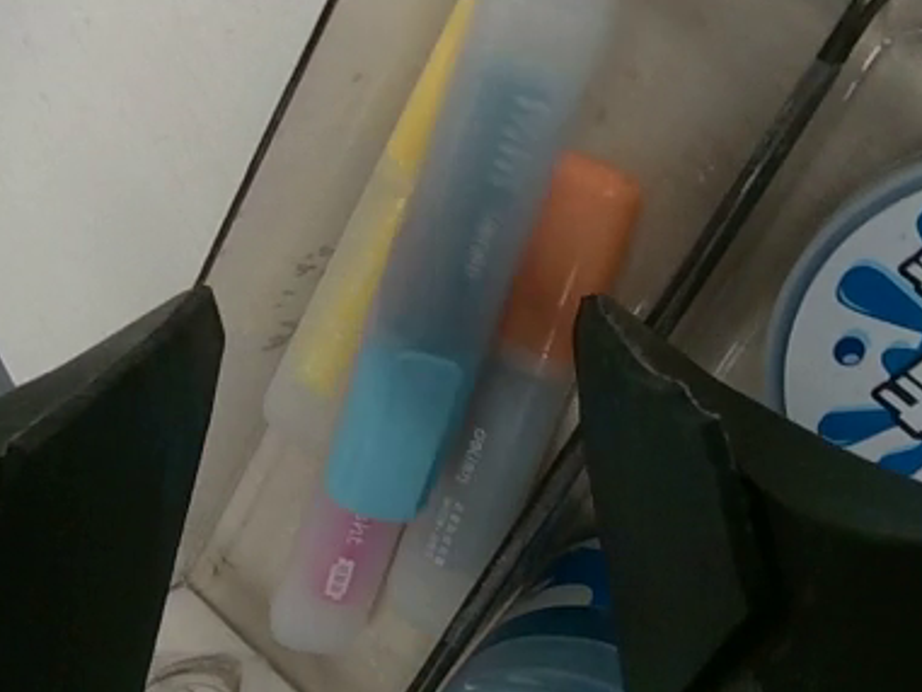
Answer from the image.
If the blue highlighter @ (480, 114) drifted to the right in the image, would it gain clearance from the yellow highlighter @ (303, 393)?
yes

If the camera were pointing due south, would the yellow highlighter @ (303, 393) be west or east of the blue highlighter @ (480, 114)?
east

